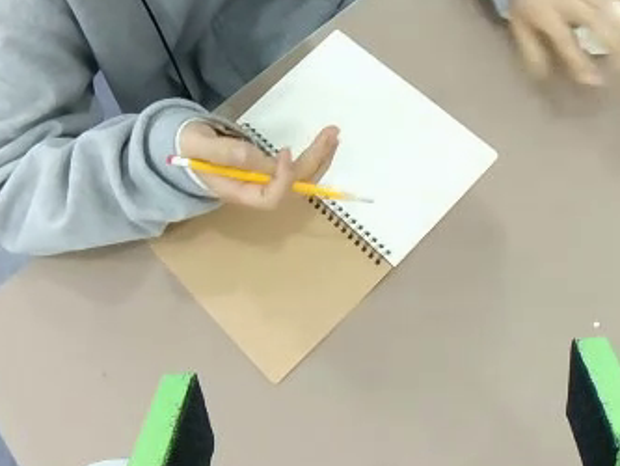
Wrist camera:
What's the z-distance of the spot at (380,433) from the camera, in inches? around 21.1 in
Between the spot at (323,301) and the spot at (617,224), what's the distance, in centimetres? around 26.7 cm
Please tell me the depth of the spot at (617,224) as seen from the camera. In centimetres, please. around 55.0 cm
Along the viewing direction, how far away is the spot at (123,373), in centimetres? around 58.7 cm
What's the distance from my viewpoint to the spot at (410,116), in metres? around 0.611 m
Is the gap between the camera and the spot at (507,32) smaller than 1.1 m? yes
